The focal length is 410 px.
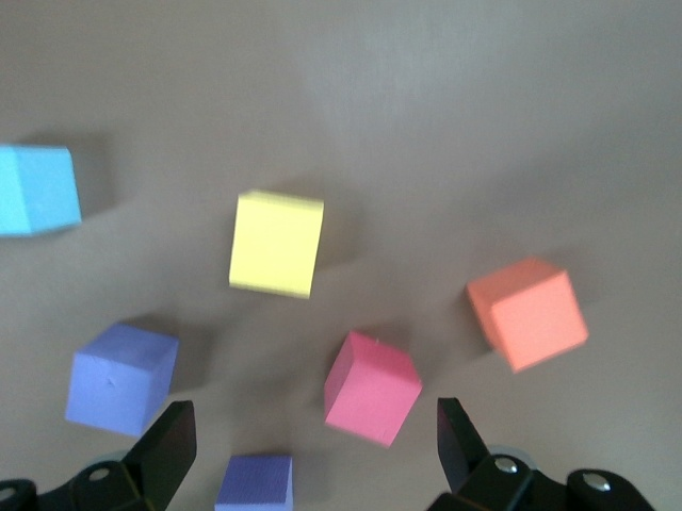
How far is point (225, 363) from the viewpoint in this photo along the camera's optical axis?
37.7 centimetres

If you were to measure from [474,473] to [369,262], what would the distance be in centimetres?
26.1

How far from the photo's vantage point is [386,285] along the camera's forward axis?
365mm

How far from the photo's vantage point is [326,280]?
36.2 cm

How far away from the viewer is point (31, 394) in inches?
14.80

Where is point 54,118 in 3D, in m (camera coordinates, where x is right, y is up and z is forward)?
(-0.228, 0.109, 0.322)

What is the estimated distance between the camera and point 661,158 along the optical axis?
0.347 metres

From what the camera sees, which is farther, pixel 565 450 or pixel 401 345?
pixel 565 450

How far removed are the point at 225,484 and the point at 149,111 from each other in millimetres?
327

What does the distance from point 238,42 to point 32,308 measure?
28.7 cm

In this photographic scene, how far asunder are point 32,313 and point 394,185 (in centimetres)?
33.5

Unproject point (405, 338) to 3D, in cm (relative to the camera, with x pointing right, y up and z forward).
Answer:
(5.7, -7.4, 37.7)

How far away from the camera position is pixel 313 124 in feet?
1.083

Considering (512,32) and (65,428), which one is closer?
(512,32)

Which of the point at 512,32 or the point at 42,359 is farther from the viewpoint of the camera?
the point at 42,359

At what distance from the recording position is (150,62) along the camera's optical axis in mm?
315

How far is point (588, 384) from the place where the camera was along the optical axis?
1.297ft

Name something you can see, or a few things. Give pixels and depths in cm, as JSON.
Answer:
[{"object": "orange cube", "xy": [526, 313], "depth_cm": 31.3}]
